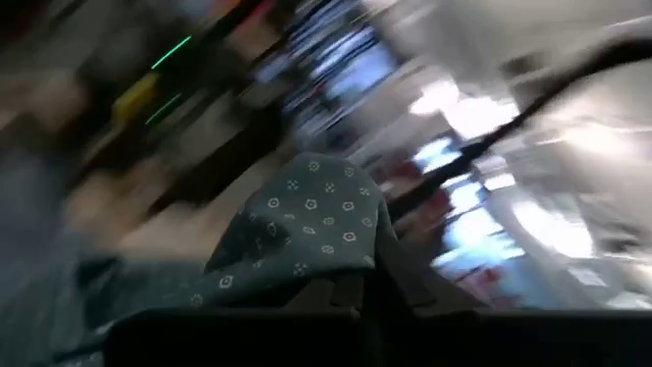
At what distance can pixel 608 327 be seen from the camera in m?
0.04

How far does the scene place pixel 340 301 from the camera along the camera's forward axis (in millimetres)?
60

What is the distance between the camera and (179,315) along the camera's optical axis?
0.113 feet

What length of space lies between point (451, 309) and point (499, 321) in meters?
0.02

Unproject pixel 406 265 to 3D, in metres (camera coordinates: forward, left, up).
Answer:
(0.075, -0.018, -0.018)

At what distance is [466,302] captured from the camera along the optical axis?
0.06 metres

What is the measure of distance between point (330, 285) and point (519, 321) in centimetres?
3.8

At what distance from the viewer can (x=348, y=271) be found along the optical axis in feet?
0.24

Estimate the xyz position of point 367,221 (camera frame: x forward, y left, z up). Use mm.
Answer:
(94, -11, -10)

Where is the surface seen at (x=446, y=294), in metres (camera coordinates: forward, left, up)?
(0.063, -0.023, -0.021)

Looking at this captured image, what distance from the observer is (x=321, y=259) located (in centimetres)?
8.0

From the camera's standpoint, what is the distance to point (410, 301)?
0.198 ft

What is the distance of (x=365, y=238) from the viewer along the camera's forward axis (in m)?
0.09

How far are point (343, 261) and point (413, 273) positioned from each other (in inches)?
0.64

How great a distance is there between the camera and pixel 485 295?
12.640ft
